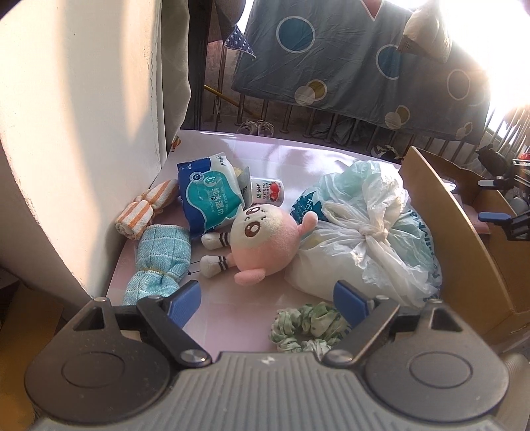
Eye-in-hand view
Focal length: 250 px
Input: What would you say the width of the wipes pack is? Reply in plain English.
Output: I'd estimate 8.3 centimetres.
Input: In terms of distance to the camera, which is greater: the teal cloth located at <164, 247> or the wipes pack? Reply in plain English.
Output: I'd go with the wipes pack.
Input: Tell me the distance from the camera to the green scrunchie. Reply in plain English.
Output: It's about 22.8 centimetres away.
